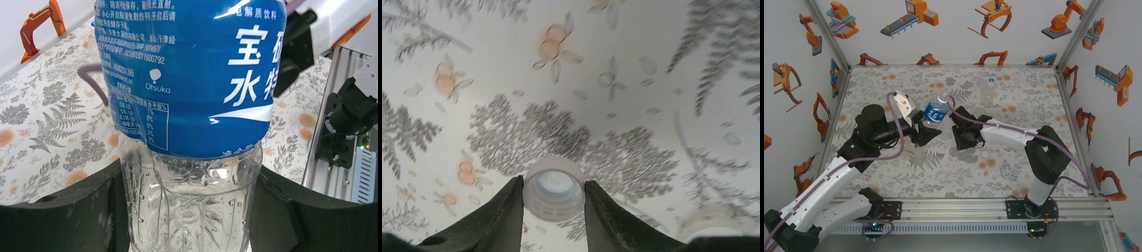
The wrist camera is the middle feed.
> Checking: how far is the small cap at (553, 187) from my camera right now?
155 millimeters
